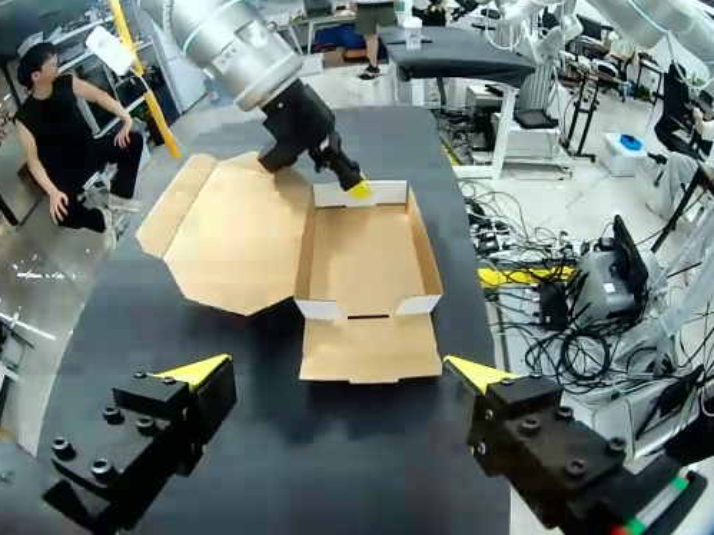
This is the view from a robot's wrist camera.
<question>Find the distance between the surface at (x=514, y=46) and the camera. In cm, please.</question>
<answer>140.9 cm, roughly.</answer>
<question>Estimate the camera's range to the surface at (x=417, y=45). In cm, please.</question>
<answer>About 115.2 cm.</answer>
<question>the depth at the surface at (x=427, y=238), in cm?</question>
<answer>35.6 cm or so.</answer>
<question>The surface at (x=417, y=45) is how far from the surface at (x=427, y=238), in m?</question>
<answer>About 1.323 m apart.</answer>
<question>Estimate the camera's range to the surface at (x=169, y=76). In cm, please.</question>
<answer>The surface at (x=169, y=76) sits about 276.2 cm away.</answer>
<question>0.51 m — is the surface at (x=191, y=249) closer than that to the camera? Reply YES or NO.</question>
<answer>YES</answer>
